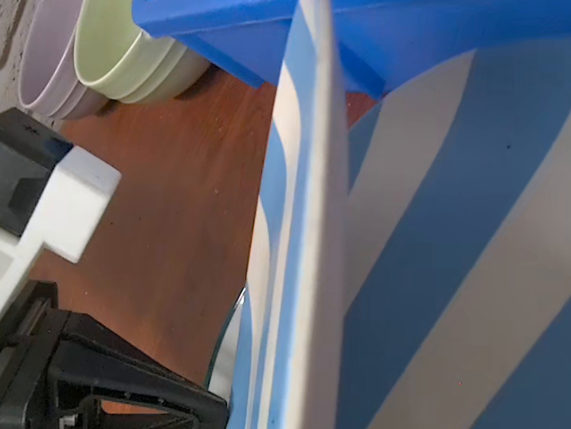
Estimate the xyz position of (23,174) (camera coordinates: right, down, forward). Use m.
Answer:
(-0.089, -0.012, 0.180)

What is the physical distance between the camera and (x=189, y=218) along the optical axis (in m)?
0.38

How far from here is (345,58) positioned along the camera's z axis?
0.808 ft

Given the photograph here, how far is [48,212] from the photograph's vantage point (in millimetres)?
178

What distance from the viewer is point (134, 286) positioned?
403 millimetres

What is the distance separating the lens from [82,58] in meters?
0.43

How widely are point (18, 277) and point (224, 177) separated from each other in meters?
0.19

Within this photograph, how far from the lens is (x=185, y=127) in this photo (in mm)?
421

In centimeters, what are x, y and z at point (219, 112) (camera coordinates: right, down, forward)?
(-4.8, -6.5, 39.1)

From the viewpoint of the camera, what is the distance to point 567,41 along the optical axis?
0.18m

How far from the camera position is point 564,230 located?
0.595 ft

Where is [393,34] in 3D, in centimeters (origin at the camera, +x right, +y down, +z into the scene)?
(4.0, -6.1, 21.6)

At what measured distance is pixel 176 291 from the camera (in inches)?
14.24
